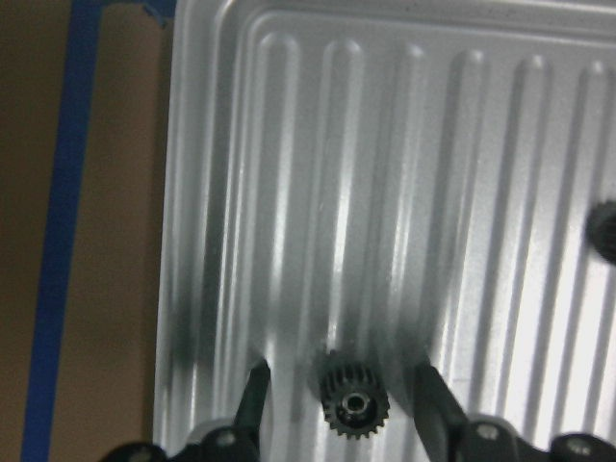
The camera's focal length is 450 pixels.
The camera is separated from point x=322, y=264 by 5.9 inches.
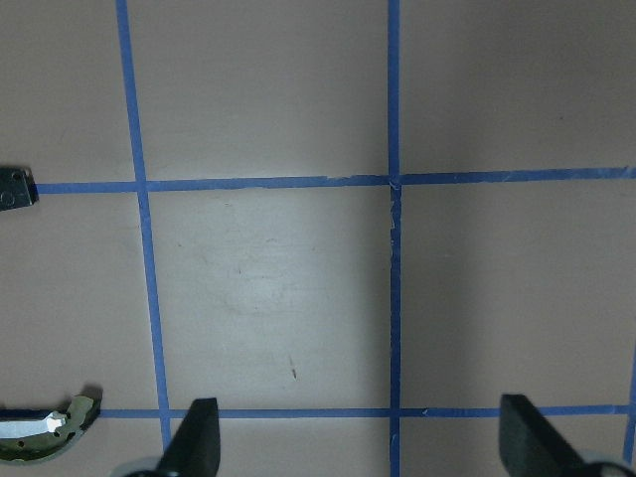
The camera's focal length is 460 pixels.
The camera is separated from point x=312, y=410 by 18.8 inches.
